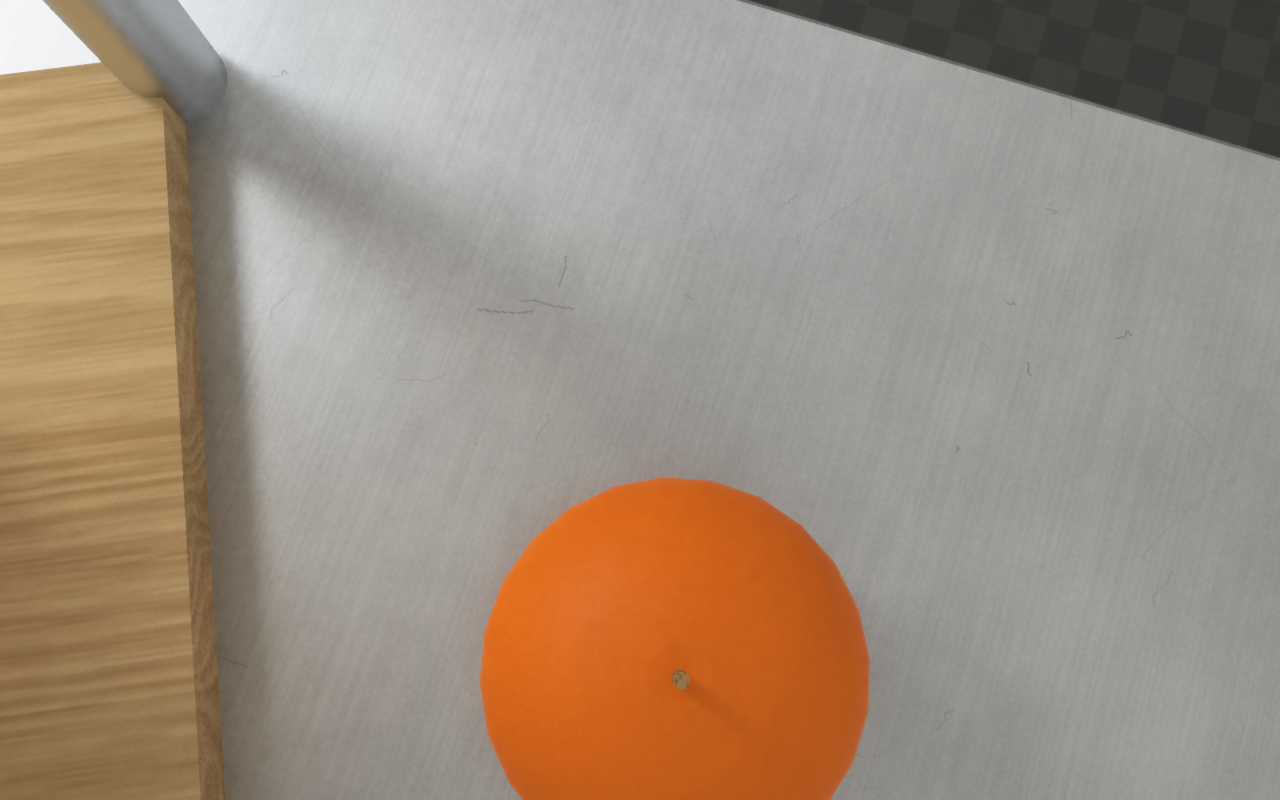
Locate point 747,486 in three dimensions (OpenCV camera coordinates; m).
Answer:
(0.023, 0.019, 0.247)

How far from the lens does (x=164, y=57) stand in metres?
0.239

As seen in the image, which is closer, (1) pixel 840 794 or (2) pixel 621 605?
(2) pixel 621 605

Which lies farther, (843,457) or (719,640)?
(843,457)

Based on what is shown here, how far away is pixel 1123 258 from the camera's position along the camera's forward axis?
0.841 ft

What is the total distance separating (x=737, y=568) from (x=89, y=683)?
13.5 centimetres

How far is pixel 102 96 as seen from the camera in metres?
0.251

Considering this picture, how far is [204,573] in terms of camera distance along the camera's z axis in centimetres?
23.9

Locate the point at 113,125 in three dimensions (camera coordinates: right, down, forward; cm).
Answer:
(-11.5, -6.0, 25.0)

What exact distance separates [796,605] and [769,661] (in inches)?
0.43

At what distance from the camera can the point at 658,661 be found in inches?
6.96

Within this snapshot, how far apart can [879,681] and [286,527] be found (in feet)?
0.427

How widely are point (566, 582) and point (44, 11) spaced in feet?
0.642

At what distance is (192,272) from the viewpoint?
25.6 centimetres

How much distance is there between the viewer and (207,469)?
24.8 centimetres

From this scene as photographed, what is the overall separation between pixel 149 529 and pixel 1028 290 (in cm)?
19.5

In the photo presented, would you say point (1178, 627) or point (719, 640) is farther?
point (1178, 627)

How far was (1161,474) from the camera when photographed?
0.809ft

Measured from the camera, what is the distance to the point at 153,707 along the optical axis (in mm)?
226

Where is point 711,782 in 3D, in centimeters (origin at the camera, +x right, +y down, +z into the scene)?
(1.1, 5.9, 17.6)

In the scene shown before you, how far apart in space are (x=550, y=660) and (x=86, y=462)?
0.383ft
